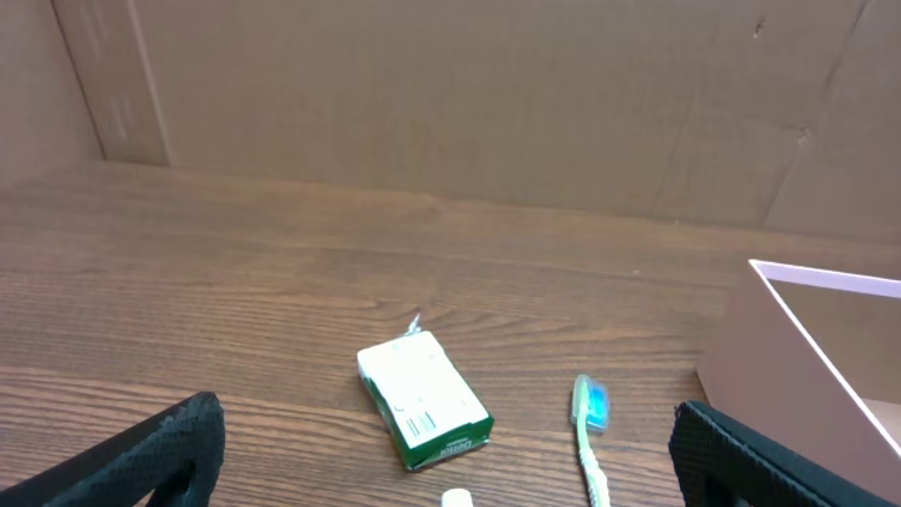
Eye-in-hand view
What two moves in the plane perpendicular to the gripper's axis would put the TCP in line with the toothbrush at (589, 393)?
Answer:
To line the gripper up with the toothbrush at (589, 393) in its own frame, it should move 9.4 centimeters to the right and 15.1 centimeters down.
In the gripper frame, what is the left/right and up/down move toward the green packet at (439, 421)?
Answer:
It's 0.6 centimeters to the left and 13.3 centimeters down.
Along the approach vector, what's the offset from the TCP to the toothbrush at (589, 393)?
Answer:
Approximately 16.8 centimeters.
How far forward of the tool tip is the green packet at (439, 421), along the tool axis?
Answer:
Something like 12.6 centimeters.
